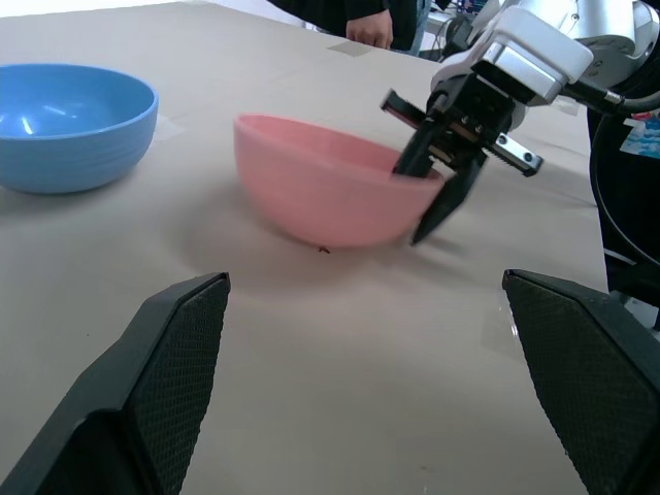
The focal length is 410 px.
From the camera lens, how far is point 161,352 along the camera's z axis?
6.6 centimetres

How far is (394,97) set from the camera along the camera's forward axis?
0.945ft

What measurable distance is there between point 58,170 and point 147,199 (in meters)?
0.056

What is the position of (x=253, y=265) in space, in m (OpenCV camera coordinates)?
(-0.046, 0.010, 0.245)

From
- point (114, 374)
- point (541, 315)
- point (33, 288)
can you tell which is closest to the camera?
point (114, 374)

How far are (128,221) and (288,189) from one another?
4.61 inches

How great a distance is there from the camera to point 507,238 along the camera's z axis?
0.306 metres

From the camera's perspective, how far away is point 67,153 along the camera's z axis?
0.791 feet

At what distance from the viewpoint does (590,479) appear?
69mm

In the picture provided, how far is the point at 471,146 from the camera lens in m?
0.247

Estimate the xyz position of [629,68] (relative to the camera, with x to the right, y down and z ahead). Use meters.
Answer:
(0.214, -0.130, 0.287)

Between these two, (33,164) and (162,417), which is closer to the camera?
(162,417)

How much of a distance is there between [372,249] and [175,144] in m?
0.204

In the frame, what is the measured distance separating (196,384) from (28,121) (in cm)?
33.9

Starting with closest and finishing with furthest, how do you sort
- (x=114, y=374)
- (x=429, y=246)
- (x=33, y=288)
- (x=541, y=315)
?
(x=114, y=374) → (x=541, y=315) → (x=33, y=288) → (x=429, y=246)

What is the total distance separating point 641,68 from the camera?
0.294 meters

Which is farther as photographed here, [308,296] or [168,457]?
[308,296]

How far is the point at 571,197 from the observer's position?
38.0 centimetres

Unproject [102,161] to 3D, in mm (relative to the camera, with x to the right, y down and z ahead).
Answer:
(-147, -57, 260)

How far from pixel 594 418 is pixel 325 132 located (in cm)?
26.6

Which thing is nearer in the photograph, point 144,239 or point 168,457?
point 168,457

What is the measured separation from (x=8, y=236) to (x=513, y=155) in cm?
30.7

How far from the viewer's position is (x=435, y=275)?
0.853 ft
